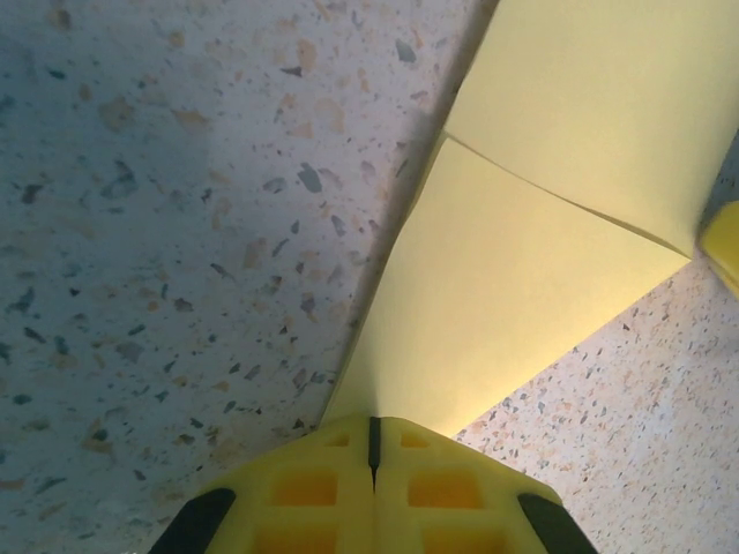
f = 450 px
The distance from the camera to point [277, 99] is sixty-seven millimetres.
Measured from the camera, the closer of point [470, 291] and point [134, 439] is point [134, 439].
Relative to the camera, point [472, 79] sits at a depth of eighty-two millimetres.
Point [522, 410] appears at a camera distance of one hundred nineteen millimetres.
Between point [619, 473] and point [389, 155], the more distant from the lens is point [619, 473].
The estimated distance from point [522, 410] to point [472, 79] is eighty-four millimetres.
